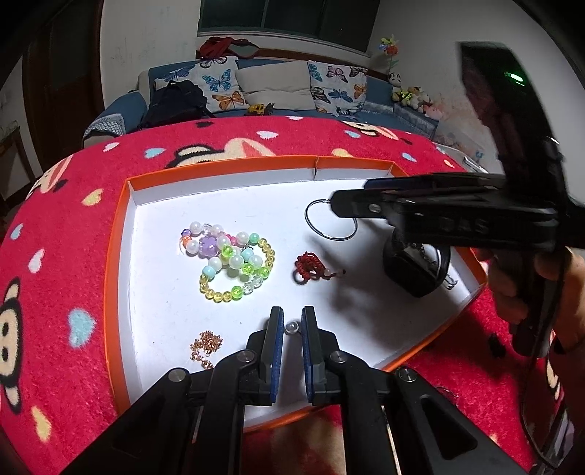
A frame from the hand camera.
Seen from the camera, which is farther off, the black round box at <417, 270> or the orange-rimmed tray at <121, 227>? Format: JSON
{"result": "black round box"}
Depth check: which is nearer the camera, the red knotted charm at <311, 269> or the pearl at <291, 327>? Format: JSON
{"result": "pearl"}
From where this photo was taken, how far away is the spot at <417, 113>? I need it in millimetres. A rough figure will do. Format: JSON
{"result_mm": 1825}
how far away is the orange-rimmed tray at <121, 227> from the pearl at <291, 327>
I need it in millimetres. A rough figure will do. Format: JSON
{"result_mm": 159}
